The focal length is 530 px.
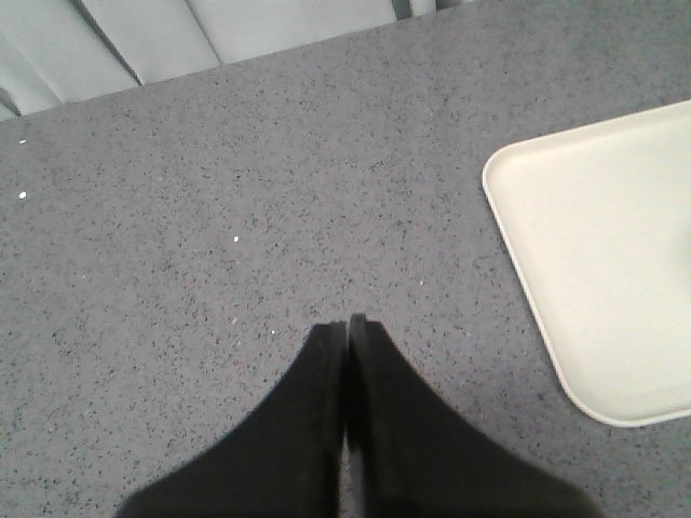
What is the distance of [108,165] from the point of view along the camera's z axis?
52.0cm

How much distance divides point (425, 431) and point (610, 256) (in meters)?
0.347

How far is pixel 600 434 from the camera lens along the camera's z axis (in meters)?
0.317

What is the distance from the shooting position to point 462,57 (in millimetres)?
514

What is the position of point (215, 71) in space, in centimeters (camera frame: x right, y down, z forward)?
(-14.0, -17.4, 56.8)

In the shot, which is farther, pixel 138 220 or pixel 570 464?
pixel 138 220

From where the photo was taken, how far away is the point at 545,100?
46.4cm

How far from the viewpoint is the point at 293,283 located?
0.411 meters

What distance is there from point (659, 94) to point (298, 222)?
0.319m

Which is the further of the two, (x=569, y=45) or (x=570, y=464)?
(x=569, y=45)

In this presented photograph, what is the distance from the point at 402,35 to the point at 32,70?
37.9 centimetres

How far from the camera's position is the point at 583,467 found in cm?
30.9

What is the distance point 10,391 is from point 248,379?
18.8 cm

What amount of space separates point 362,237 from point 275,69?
0.235 metres

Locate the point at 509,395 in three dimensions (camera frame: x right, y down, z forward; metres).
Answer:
(0.103, 0.102, 0.338)

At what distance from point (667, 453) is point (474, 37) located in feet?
1.291

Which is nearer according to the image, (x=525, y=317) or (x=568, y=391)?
(x=568, y=391)

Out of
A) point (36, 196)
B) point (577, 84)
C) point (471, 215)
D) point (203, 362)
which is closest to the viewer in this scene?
point (203, 362)

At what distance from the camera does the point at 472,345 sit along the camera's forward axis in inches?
14.15

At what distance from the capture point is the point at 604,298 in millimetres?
359

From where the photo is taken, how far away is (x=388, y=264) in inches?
15.94

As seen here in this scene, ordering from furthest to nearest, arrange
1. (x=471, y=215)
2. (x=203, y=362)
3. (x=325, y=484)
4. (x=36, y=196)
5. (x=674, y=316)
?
1. (x=36, y=196)
2. (x=471, y=215)
3. (x=203, y=362)
4. (x=674, y=316)
5. (x=325, y=484)

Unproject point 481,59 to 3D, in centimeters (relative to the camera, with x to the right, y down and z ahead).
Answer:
(12.8, -16.7, 50.7)
